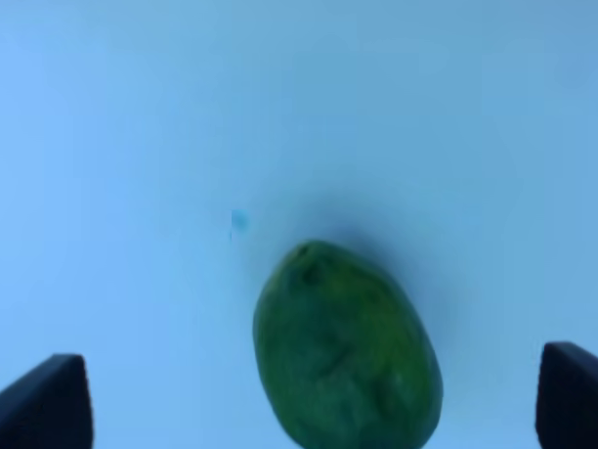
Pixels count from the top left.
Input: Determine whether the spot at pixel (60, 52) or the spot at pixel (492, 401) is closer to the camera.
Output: spot at pixel (60, 52)
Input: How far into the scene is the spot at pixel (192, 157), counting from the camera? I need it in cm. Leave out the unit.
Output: 24.2
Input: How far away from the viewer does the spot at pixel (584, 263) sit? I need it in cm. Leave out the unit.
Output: 25.9
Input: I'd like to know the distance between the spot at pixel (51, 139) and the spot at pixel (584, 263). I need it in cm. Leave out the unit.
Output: 22.8
